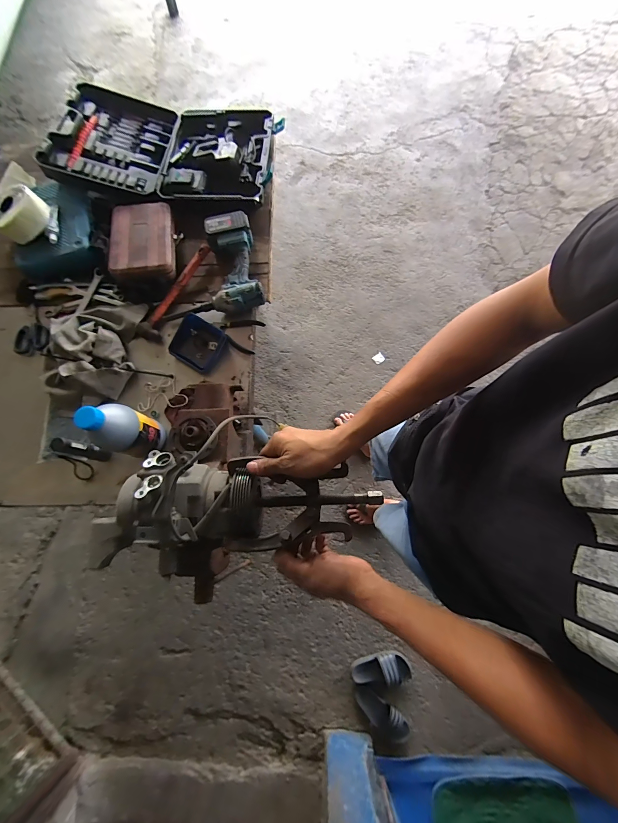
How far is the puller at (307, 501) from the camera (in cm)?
43.3
